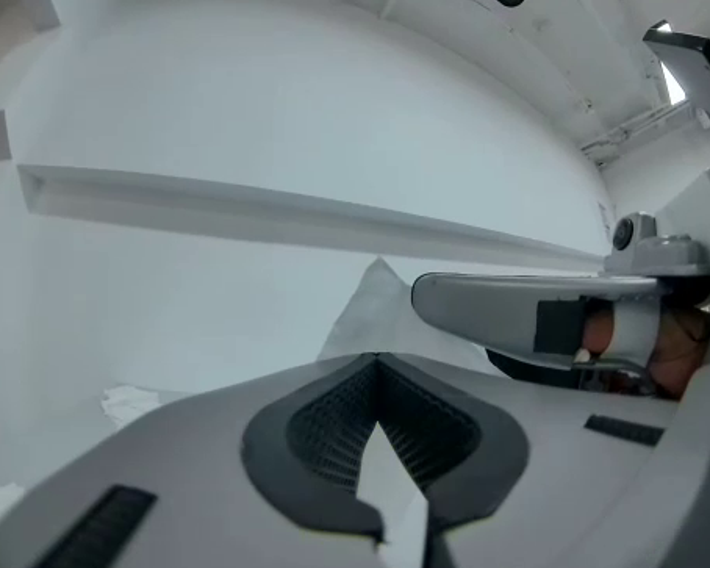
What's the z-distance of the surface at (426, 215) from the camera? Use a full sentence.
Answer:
From where the picture was taken, the surface at (426, 215) is about 97.2 centimetres away.
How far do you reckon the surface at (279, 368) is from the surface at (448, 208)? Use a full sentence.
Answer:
Between the surface at (279, 368) and the surface at (448, 208), the distance is 100.9 centimetres.
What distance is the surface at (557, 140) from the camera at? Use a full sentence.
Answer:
The distance between the lens and the surface at (557, 140) is 171.7 centimetres.
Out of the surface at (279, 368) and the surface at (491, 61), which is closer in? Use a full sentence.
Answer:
When the surface at (279, 368) and the surface at (491, 61) are compared by distance to the camera, the closer is the surface at (279, 368).
